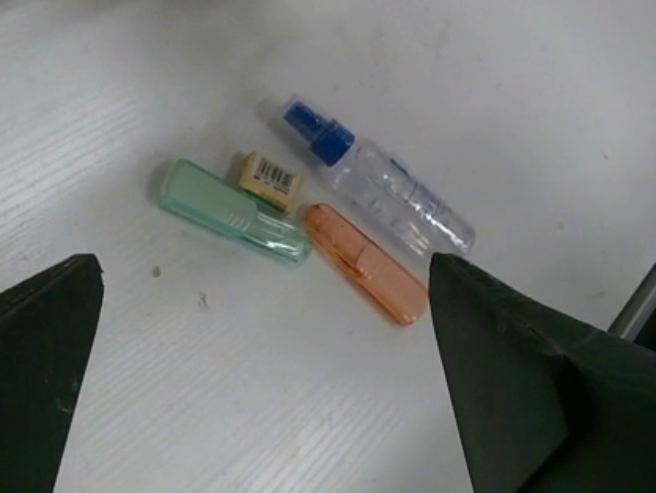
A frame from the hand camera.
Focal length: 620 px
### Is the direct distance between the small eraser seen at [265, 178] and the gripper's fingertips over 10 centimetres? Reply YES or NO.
YES.

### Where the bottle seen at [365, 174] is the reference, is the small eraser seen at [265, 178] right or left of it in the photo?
Left.

